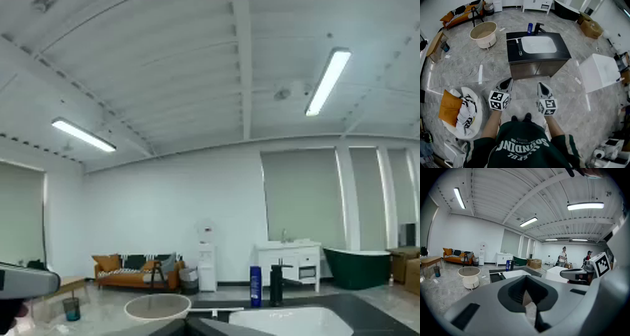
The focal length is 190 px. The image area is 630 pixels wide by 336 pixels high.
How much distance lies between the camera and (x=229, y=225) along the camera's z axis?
330.1 cm

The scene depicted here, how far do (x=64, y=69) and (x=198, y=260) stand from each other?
322.0cm

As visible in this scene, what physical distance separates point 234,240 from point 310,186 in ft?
5.762

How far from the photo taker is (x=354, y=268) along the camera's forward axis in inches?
87.16

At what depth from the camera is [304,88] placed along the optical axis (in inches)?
94.15

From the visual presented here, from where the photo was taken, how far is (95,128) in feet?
9.259

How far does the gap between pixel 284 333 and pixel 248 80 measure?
2.302 metres

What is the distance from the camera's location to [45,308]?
1.614m

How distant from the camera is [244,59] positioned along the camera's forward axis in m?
1.879

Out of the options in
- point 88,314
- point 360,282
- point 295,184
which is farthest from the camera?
point 295,184

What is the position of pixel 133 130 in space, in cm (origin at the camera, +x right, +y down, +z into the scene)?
(-127.3, -67.9, 313.9)

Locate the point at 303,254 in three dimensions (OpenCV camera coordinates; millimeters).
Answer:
(1472, 1234, 2561)

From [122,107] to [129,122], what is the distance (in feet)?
1.384

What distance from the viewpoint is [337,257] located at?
244.5 cm

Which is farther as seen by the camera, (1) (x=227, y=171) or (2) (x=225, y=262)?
(1) (x=227, y=171)

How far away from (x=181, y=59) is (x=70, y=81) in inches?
49.30

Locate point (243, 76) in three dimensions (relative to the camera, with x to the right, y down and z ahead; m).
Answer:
(0.368, -1.018, 2.134)

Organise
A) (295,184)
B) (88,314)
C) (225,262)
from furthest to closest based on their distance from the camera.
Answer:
(295,184) → (225,262) → (88,314)

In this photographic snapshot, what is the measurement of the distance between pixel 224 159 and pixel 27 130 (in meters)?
3.448

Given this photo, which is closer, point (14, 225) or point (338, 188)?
point (14, 225)

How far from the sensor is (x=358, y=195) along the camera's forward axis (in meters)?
3.198

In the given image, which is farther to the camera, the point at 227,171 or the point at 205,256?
the point at 227,171

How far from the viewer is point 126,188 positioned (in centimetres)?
382.0
